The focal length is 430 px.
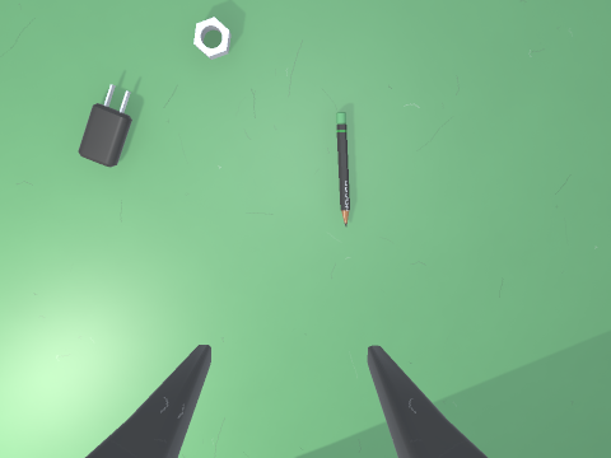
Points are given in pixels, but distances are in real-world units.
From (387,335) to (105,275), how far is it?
0.263 metres

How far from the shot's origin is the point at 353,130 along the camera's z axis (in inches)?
14.53

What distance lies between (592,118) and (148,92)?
379 millimetres

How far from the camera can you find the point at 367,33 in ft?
1.164

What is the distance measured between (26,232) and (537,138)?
45.1cm

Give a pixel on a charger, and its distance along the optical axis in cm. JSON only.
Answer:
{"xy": [106, 132], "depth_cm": 34.2}

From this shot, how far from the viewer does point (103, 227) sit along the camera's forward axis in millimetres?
373

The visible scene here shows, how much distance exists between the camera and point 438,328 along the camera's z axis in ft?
1.341

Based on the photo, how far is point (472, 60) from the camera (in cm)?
36.4

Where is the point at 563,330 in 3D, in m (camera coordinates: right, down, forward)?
(0.245, 0.097, 0.416)

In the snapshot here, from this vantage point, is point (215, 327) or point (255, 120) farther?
point (215, 327)

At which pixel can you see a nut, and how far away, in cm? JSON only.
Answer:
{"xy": [201, 33], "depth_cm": 33.7}

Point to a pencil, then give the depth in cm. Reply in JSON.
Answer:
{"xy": [343, 164], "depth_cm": 36.6}

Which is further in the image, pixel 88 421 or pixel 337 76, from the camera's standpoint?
pixel 88 421

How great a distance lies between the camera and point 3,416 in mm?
401

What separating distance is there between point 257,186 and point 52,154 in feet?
0.567

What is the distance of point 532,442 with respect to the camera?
0.438m

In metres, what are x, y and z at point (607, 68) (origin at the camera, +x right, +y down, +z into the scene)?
(0.256, -0.137, 0.371)

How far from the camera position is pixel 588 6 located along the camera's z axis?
36.1 cm
